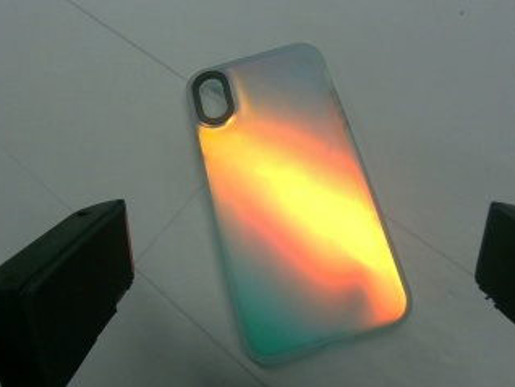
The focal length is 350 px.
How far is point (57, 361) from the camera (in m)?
0.064
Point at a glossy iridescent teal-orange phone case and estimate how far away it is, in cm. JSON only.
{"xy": [316, 282], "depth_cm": 16.0}
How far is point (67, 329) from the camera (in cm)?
6.7
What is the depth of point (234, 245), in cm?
16.8
